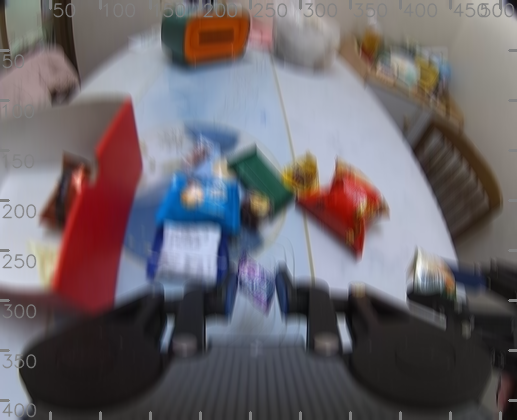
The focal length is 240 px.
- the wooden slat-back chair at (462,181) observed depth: 27.2 inches
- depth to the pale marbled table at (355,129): 18.2 inches
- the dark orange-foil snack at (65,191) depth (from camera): 7.9 inches
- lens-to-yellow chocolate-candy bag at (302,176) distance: 12.2 inches
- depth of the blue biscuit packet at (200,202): 9.8 inches
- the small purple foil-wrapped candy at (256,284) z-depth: 5.5 inches
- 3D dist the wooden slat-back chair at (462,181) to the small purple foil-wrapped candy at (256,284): 39.4 inches
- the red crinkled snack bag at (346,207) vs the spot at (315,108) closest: the red crinkled snack bag at (346,207)
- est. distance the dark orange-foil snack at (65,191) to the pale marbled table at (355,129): 20.4 inches
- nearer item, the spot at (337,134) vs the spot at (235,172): the spot at (235,172)
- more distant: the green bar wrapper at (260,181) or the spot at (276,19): the spot at (276,19)
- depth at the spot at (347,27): 28.7 inches
